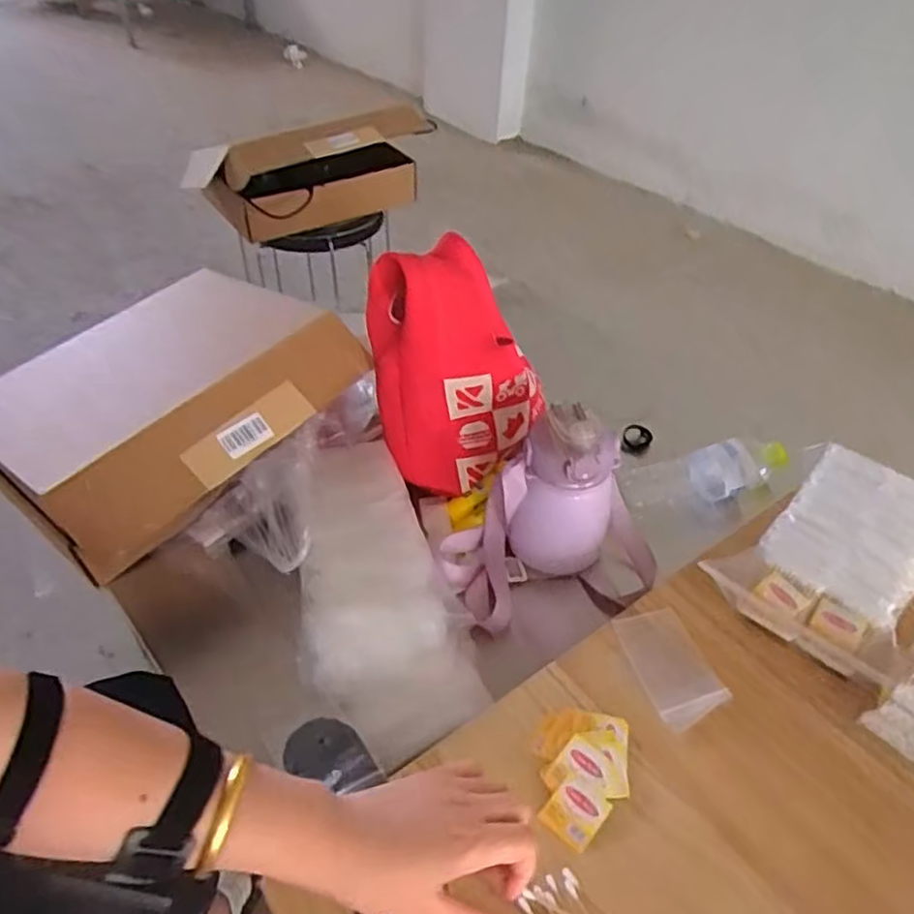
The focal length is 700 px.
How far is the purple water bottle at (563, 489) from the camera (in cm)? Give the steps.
Endpoints: (580, 404), (542, 575)
True span ≈ 17.9 cm
Apparent span = √((580 - 542)² + (575 - 404)²) = 175 px
Depth = focal length · true span / apparent span = 700 · 17.9 / 175 = 71.6 cm
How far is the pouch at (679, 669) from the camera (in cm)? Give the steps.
Endpoints: (621, 617), (695, 724)
True span ≈ 11.5 cm
Apparent span = √((695 - 621)² + (724 - 617)²) = 130 px
Depth = focal length · true span / apparent span = 700 · 11.5 / 130 = 61.9 cm
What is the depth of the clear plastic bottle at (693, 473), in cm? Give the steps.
Endpoints: (626, 497), (789, 457)
True span ≈ 19.4 cm
Apparent span = √((789 - 626)² + (497 - 457)²) = 168 px
Depth = focal length · true span / apparent span = 700 · 19.4 / 168 = 80.8 cm
